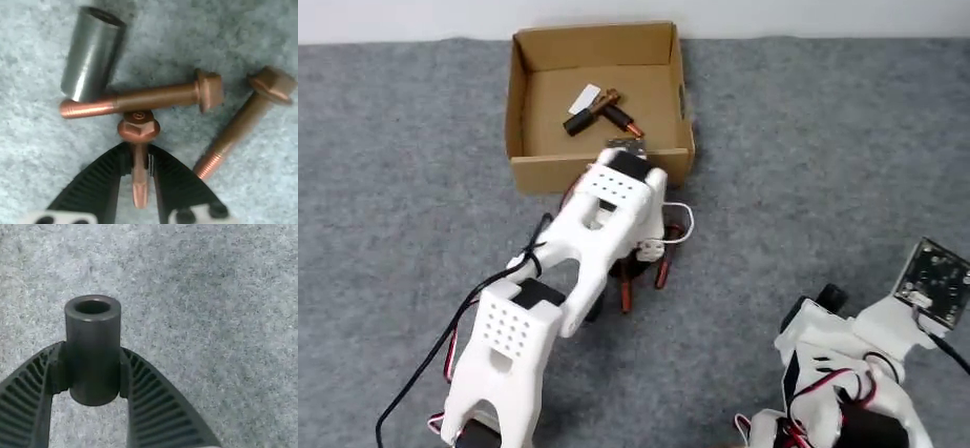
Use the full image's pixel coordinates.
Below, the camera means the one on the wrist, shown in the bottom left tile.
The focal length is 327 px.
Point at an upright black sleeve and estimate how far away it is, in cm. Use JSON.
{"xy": [92, 345], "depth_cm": 11.5}
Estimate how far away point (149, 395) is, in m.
0.102
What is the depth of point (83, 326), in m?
0.113
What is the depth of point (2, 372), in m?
0.271
